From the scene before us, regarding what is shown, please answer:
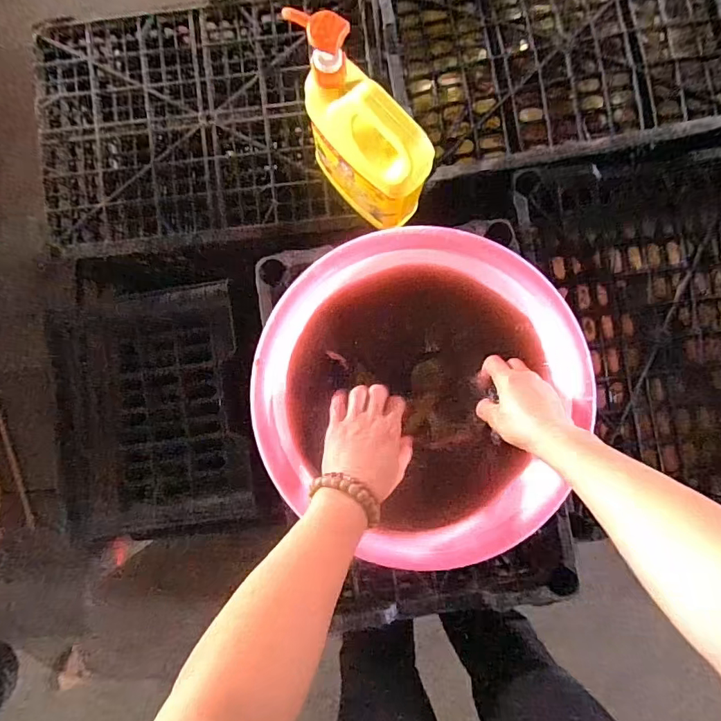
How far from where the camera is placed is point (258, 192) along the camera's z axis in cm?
65.5

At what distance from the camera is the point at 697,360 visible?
24.03 inches

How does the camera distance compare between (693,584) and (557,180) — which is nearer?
(693,584)

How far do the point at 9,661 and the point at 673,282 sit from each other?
1.197 metres

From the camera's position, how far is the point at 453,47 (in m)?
0.654

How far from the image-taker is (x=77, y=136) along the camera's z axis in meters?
0.664

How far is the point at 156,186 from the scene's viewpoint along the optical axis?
2.156 feet

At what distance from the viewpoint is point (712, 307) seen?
61.2cm

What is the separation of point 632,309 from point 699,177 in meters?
0.191

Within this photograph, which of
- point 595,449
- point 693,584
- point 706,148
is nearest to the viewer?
point 693,584

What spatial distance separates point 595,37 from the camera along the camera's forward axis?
629mm

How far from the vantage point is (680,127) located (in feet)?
1.992

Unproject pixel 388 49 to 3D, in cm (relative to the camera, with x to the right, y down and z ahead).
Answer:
(3.9, -42.8, 65.0)

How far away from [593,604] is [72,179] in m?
0.973

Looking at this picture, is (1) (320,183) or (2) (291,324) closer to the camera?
(2) (291,324)

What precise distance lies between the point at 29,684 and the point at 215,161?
5.199 ft

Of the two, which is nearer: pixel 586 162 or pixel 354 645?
pixel 586 162

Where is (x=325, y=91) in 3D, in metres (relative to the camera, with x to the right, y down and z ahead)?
(-0.034, -0.257, 0.453)

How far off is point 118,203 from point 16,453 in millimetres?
430

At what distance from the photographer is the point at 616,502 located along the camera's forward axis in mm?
356

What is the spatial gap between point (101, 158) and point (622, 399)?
773 mm

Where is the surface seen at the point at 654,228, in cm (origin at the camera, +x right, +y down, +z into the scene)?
(38.8, -17.3, 62.2)

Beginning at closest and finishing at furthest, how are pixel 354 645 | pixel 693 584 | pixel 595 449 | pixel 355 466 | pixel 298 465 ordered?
pixel 693 584
pixel 595 449
pixel 355 466
pixel 298 465
pixel 354 645
